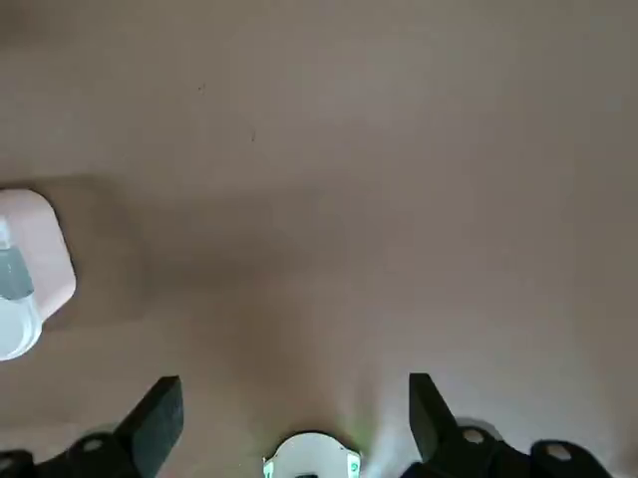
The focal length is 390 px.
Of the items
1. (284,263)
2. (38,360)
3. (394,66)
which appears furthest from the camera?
(38,360)

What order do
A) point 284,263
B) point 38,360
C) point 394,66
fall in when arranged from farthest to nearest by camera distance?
point 38,360 → point 284,263 → point 394,66

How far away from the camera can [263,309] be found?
0.658 m

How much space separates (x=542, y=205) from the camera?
60.9cm

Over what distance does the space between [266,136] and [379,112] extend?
0.171 meters

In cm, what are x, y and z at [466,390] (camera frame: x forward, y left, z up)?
(70.4, -26.7, -27.6)

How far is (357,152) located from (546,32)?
312 mm

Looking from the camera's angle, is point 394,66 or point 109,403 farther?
point 109,403

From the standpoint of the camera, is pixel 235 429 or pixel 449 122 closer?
pixel 449 122

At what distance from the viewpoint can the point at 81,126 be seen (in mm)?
575

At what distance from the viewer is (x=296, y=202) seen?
60.7 cm

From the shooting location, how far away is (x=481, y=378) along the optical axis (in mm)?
697

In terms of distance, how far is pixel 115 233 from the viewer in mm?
620

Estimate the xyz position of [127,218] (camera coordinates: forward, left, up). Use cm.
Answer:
(61.3, 30.8, 3.5)

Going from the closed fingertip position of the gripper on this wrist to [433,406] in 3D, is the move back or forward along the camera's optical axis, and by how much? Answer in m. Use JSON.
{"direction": "back", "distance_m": 0.045}

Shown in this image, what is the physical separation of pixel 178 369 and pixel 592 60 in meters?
0.823

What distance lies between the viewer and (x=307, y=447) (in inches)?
27.91

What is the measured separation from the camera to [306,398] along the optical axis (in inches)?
27.88

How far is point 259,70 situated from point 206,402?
0.581 meters

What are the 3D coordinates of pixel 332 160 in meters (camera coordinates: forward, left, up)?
(0.589, -0.018, 0.122)

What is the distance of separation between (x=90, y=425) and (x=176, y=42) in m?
0.697

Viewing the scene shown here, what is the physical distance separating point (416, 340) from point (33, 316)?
1.888 ft

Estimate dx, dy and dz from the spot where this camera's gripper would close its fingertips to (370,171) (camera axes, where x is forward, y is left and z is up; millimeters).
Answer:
(438, -85, 161)

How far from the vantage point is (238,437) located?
733 mm

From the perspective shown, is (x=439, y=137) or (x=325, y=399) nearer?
(x=439, y=137)

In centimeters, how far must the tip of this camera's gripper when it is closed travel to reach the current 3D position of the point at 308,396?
59.9

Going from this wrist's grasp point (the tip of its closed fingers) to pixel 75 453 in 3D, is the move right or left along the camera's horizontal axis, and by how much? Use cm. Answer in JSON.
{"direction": "left", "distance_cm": 5.0}
